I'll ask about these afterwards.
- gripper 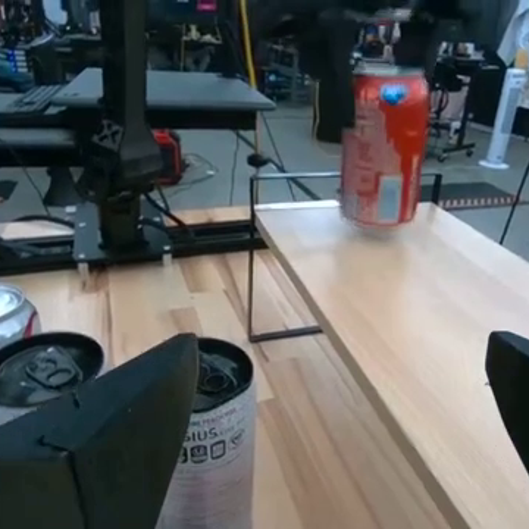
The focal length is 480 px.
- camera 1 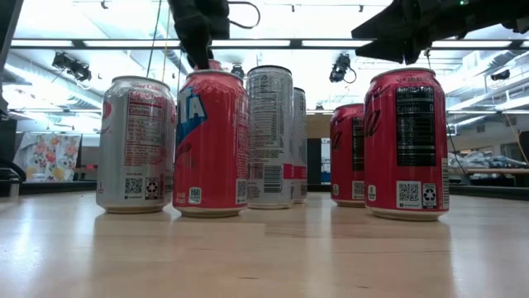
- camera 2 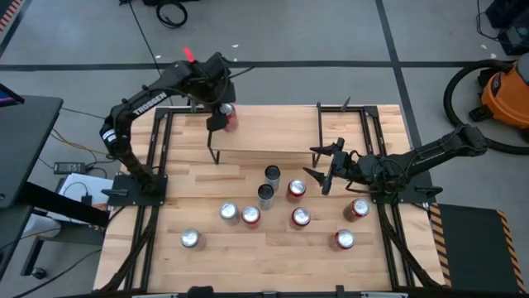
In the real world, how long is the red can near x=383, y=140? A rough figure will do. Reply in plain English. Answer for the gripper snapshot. Maybe 13cm.
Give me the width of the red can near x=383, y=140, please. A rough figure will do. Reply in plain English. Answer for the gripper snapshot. About 7cm.
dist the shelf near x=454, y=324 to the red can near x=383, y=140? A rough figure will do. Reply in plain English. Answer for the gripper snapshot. I get 15cm.
